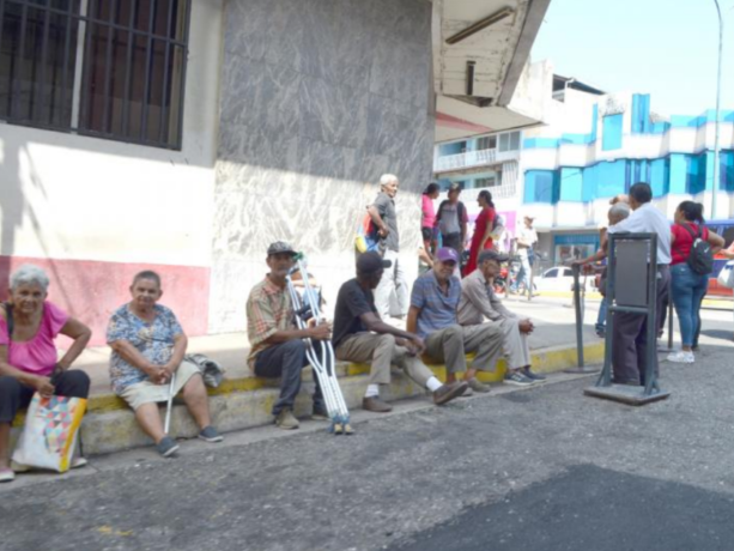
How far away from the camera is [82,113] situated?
6096 mm

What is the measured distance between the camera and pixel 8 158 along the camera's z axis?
562 cm

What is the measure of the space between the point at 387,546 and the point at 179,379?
6.71 ft

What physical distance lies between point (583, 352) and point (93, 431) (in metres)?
5.13

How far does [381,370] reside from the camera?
5.46 m

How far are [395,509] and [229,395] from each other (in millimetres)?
1831

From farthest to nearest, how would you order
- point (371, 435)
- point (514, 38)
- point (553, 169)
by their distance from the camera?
1. point (553, 169)
2. point (514, 38)
3. point (371, 435)

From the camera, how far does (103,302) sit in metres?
6.13

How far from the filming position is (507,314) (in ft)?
21.6

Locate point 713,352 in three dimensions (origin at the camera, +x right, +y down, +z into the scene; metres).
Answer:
(4.04, 0.90, 8.20)

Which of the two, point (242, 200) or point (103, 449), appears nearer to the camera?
point (103, 449)

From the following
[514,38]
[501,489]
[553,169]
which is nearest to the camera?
[501,489]

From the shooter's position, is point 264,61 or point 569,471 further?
point 264,61

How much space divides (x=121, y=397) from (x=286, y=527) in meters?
1.70

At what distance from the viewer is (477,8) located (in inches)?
370

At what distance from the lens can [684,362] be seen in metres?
7.44

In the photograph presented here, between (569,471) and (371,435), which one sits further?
(371,435)

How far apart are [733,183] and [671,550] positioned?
32839 millimetres

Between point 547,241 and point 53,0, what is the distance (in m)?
35.9

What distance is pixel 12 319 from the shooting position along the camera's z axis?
13.3 ft

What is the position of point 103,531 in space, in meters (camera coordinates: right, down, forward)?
(-1.19, 1.16, 3.25)

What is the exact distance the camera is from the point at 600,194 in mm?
35875

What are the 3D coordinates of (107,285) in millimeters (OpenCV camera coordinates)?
(-2226, 87, 6150)
